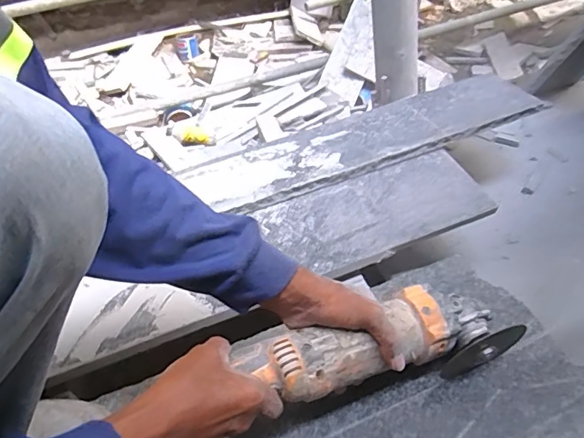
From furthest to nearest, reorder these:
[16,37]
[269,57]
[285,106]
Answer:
[269,57] > [285,106] > [16,37]

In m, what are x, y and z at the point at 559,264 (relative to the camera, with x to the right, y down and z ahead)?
(0.434, 0.074, 0.774)

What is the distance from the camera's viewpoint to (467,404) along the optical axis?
0.506 metres

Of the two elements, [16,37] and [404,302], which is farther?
[404,302]

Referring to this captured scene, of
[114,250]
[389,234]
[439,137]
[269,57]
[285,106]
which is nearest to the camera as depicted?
[114,250]

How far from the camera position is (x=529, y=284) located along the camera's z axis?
2.499 ft

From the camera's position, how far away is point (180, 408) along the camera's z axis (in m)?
0.362

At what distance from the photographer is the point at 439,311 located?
1.570 ft

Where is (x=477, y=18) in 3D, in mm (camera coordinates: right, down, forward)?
(931, -1008, 2393)

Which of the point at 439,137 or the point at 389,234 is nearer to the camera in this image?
the point at 389,234

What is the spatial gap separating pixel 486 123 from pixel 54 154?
0.706m

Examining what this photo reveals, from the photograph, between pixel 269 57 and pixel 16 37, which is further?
pixel 269 57

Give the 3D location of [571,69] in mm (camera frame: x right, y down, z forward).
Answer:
(574, -308, 979)

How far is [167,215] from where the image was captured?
0.392 meters

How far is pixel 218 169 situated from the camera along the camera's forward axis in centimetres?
75.5

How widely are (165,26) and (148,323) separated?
7.838ft

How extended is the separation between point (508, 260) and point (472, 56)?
187.0 cm

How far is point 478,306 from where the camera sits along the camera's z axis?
0.504 metres

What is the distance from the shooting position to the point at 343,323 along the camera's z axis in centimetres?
45.4

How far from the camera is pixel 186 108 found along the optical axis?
2060 mm

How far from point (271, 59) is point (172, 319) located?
2.064m

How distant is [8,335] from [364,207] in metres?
0.524

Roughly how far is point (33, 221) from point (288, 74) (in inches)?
81.69
